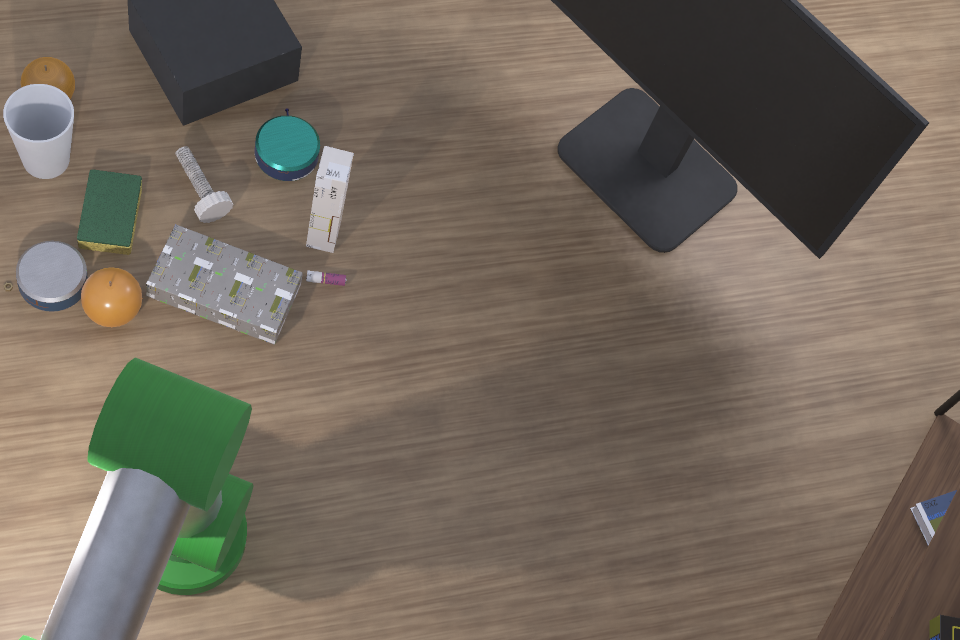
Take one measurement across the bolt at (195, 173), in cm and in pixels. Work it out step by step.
Real size: about 10.6 cm
Endpoints: (181, 148), (220, 218)
Apparent size = sqrt((220 - 181)^2 + (218 - 148)^2) = 80 px
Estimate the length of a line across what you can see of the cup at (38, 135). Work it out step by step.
Real size: about 12.1 cm
Endpoints: (38, 84), (38, 177)
Apparent size = 177 - 84 = 93 px
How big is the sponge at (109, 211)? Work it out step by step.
Real size: about 10.7 cm
Endpoints: (103, 251), (116, 172)
Apparent size = sqrt((116 - 103)^2 + (251 - 172)^2) = 80 px
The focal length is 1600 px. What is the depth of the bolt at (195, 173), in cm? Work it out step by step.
Distance from the camera = focal length * real size / apparent size = 1600 * 10.6 / 80 = 212.0 cm
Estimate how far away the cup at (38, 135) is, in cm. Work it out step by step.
Distance from the camera = focal length * real size / apparent size = 1600 * 12.1 / 93 = 208.2 cm
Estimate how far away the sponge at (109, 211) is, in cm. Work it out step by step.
Distance from the camera = focal length * real size / apparent size = 1600 * 10.7 / 80 = 214.0 cm
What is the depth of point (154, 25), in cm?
208.4
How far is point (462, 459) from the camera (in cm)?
199.7
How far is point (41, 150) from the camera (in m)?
1.976
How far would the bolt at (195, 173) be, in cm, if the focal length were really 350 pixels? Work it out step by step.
Distance from the camera = focal length * real size / apparent size = 350 * 10.6 / 80 = 46.4 cm
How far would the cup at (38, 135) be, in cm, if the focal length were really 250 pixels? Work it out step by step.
Distance from the camera = focal length * real size / apparent size = 250 * 12.1 / 93 = 32.5 cm
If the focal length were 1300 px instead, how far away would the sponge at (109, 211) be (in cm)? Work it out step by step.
Distance from the camera = focal length * real size / apparent size = 1300 * 10.7 / 80 = 173.9 cm
